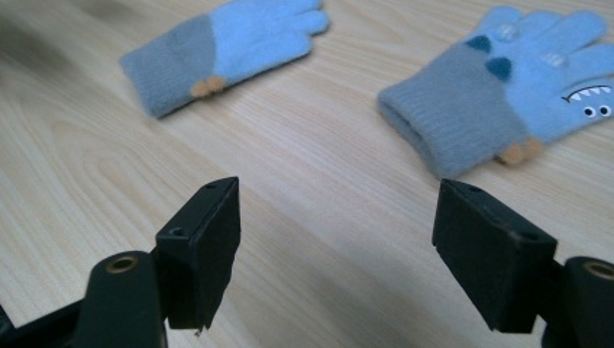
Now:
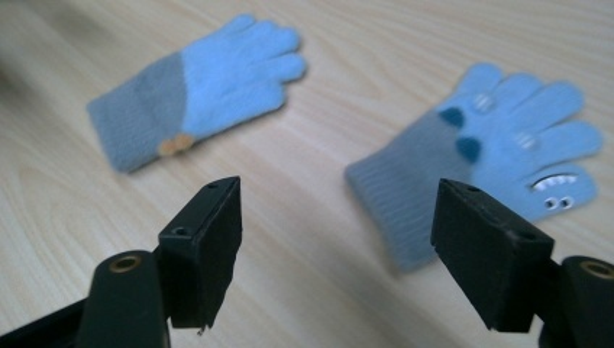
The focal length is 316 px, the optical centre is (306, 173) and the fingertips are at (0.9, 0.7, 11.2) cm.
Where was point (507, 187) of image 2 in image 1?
[543, 101]
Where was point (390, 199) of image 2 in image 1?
[427, 111]
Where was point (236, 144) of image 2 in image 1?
[266, 88]
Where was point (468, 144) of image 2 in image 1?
[500, 61]
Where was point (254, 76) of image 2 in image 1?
[280, 29]
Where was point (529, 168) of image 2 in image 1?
[562, 84]
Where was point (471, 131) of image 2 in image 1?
[499, 55]
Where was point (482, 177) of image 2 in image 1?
[516, 94]
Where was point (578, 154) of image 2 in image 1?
[610, 70]
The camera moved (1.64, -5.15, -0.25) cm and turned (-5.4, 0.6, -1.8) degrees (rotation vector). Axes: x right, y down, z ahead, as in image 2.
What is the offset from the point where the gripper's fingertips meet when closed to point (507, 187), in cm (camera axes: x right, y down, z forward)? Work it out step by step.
Same point in image 1: (543, 101)
Lens distortion: small
Without the rotation = (543, 101) rotated by (5.4, -0.6, 1.8) degrees = (546, 77)
Parallax in y = 77 - 187 = -110 px
Pixels from centre = 77 - 173 = -96 px
Depth = (focal length × move down - pixels from centre × move ahead) / parallax = (316 × (-5.15) - (-96) × (-0.25)) / (-110) = (-1627.4 - 24) / (-110) = -1651.4 / (-110) = 15.0 cm
Right of the camera = (x - centre x) × depth / focal length = (507 - 306) × 15.0 / 316 = 9.5 cm
Down from the camera = (y - centre y) × depth / focal length = (187 - 173) × 15.0 / 316 = 0.7 cm
Offset = (right, down, depth) - fingertips = (9.5, 0.7, 15.0) - (0.9, 0.7, 11.2) = (8.6, 0.0, 3.8) cm
Between the fingers? no
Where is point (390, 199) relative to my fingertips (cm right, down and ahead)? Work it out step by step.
Same point in image 1: (427, 111)
Lens distortion: small
Without the rotation = (427, 111) rotated by (5.4, -0.6, 1.8) degrees = (428, 84)
Parallax in y = 84 - 199 = -115 px
Pixels from centre = 84 - 173 = -89 px
Depth = (focal length × move down - pixels from centre × move ahead) / parallax = (316 × (-5.15) - (-89) × (-0.25)) / (-115) = (-1627.4 - 22.25) / (-115) = -1649.65 / (-115) = 14.3 cm
Right of the camera = (x - centre x) × depth / focal length = (390 - 306) × 14.3 / 316 = 3.8 cm
Down from the camera = (y - centre y) × depth / focal length = (199 - 173) × 14.3 / 316 = 1.2 cm
Offset = (right, down, depth) - fingertips = (3.8, 1.2, 14.3) - (0.9, 0.7, 11.2) = (2.9, 0.5, 3.1) cm
Between the fingers? no
